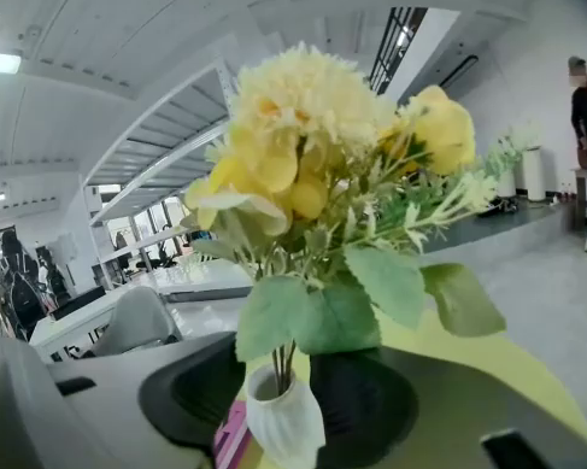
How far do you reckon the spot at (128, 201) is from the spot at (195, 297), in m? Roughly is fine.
1.1 meters

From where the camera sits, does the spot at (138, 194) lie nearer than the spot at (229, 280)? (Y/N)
N

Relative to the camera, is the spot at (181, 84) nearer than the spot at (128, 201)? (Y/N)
Y

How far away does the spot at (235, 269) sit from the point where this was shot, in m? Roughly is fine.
1.2 meters

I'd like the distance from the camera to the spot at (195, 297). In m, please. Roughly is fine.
1.6 meters

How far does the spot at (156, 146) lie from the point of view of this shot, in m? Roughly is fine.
1.4 meters

